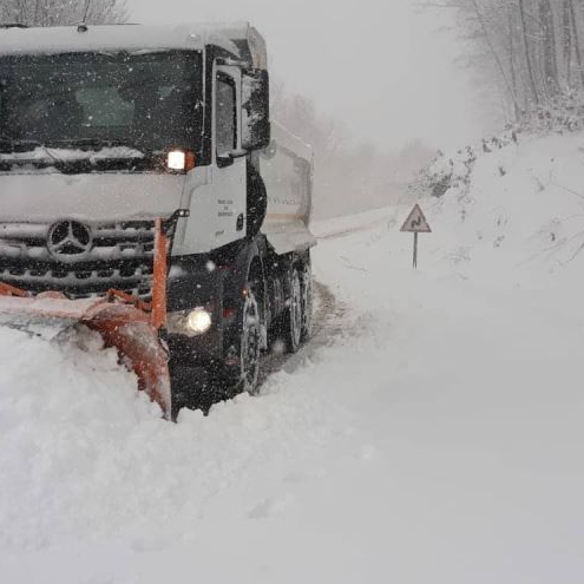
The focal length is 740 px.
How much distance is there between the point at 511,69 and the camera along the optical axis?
30.3 meters

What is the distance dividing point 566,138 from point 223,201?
45.2ft

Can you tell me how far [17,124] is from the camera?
225 inches

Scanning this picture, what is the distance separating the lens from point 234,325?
5940 millimetres

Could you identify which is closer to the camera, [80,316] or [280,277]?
[80,316]

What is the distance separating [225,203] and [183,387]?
1533 mm

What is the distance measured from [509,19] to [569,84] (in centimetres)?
913

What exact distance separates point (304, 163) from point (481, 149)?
14167 mm

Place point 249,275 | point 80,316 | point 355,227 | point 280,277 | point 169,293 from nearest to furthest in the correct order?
point 80,316, point 169,293, point 249,275, point 280,277, point 355,227

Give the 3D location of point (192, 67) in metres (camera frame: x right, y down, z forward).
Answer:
(-0.78, -1.75, 5.70)

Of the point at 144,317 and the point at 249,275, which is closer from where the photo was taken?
the point at 144,317

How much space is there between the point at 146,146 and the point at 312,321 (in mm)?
5662

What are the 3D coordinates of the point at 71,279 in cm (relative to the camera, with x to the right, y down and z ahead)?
(-160, -9, 532)

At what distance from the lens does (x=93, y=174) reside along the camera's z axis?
17.8 ft

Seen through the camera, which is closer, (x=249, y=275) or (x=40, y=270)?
(x=40, y=270)

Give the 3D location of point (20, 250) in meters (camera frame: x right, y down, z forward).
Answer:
(-2.01, -0.30, 5.39)

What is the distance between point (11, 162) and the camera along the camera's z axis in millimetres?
5553

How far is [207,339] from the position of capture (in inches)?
220

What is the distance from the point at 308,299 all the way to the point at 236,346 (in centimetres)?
411

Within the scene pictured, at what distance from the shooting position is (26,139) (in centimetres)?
567

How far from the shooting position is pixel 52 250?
17.4 ft

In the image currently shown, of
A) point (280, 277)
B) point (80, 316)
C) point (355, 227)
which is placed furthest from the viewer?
point (355, 227)

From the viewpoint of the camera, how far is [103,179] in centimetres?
541
